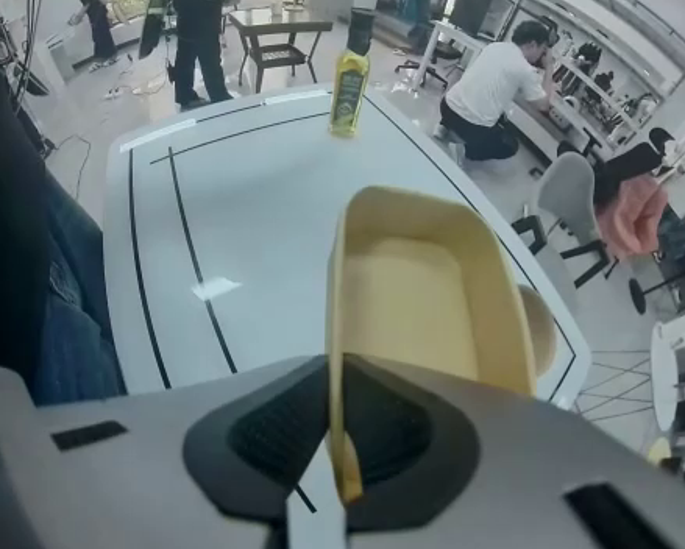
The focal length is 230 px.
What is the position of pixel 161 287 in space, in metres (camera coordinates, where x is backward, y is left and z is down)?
(-0.243, 0.218, 0.023)

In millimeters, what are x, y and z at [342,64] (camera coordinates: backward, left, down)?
(-262, -2, -305)

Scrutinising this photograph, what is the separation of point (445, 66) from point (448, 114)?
6.635ft

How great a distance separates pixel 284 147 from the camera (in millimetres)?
353

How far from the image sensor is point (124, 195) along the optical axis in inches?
10.57

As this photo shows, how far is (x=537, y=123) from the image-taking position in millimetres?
2074

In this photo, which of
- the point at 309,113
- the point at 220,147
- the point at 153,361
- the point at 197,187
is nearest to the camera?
the point at 153,361

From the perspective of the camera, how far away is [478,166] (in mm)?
1717

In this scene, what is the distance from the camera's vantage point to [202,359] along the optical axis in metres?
0.229

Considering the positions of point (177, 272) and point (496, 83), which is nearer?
point (177, 272)

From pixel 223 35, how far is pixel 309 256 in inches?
151.81

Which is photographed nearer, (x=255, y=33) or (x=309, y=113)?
(x=309, y=113)

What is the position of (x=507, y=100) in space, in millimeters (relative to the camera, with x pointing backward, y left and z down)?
(-1063, -1076, -1059)

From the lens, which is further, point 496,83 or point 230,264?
point 496,83

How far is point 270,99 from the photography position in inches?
15.59

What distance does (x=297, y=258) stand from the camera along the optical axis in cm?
29.0

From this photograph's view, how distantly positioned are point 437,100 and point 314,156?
2648 mm

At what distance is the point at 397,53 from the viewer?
2.457 m

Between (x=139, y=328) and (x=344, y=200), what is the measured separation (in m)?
0.317

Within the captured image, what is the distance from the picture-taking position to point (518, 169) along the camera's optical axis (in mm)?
1836

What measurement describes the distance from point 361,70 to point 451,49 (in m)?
2.929

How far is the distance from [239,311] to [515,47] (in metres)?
1.900

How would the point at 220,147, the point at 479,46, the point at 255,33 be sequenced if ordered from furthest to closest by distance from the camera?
1. the point at 479,46
2. the point at 255,33
3. the point at 220,147
